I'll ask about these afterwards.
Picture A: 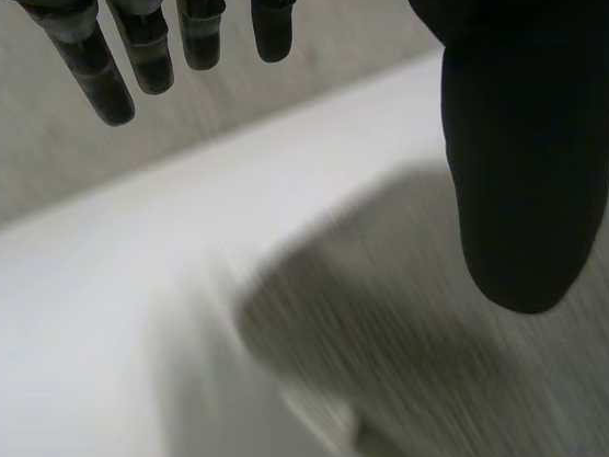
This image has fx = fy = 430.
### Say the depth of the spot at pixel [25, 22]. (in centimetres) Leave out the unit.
54.0

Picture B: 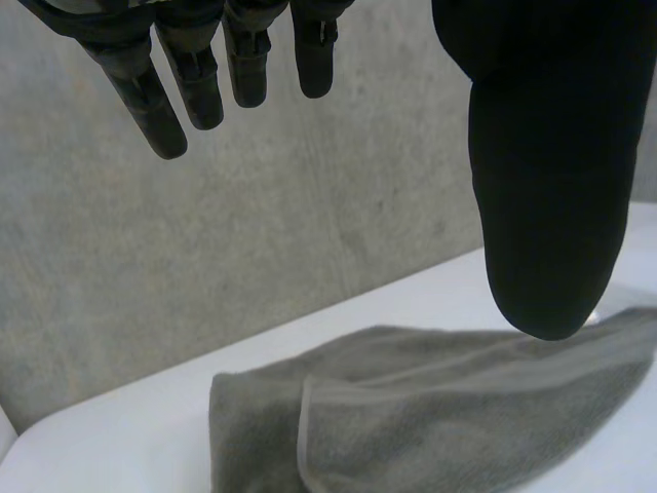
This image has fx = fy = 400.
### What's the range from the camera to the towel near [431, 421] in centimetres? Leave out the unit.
36.5

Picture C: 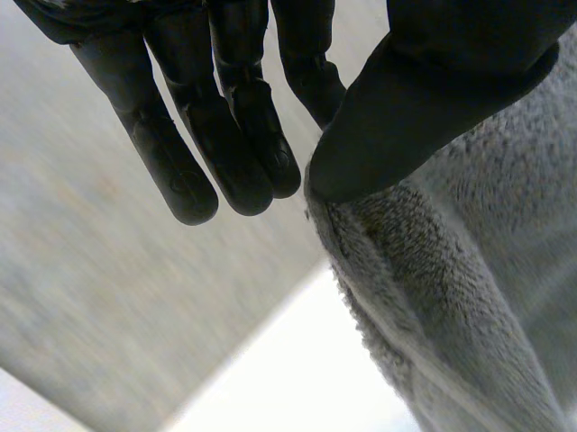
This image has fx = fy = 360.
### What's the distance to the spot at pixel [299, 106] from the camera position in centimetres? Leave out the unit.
71.6

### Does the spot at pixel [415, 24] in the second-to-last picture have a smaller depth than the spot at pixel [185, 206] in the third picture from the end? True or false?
False.

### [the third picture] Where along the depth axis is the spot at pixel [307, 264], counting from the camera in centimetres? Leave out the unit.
75.3

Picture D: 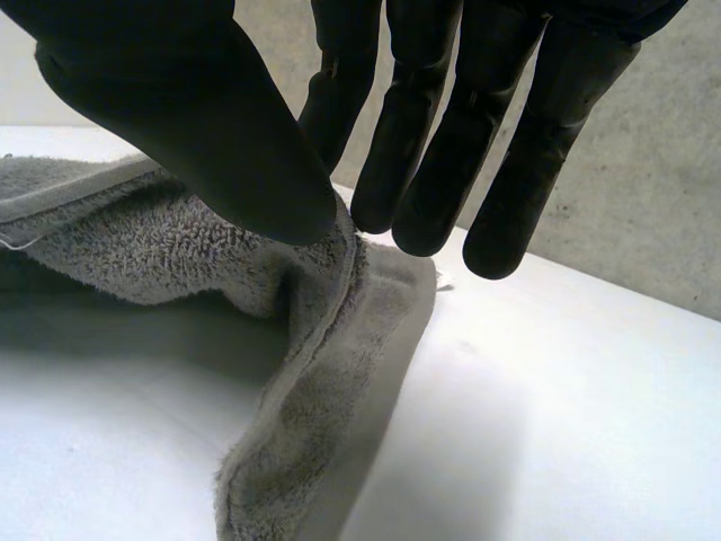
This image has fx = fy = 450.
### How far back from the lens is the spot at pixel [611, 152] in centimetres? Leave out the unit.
56.3

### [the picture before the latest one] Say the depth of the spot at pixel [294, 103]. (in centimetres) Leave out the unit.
71.1

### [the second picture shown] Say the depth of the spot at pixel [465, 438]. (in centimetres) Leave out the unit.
35.2

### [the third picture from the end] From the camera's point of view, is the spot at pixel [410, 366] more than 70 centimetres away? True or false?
False.

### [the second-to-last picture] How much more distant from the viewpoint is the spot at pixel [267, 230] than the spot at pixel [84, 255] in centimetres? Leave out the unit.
10.9

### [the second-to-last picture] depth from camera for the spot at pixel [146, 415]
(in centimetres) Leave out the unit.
66.5

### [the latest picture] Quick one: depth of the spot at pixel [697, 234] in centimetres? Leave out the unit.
54.1

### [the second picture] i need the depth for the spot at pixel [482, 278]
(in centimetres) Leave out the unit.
69.0

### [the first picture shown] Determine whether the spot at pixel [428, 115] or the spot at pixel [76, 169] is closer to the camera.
spot at pixel [428, 115]

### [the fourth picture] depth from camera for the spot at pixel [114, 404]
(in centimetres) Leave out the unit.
22.4

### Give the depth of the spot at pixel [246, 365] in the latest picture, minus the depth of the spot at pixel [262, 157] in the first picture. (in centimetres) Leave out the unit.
-28.6

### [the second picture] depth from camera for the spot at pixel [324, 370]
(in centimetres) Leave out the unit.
50.5

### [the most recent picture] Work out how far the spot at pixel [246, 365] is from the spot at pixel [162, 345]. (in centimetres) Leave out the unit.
5.2

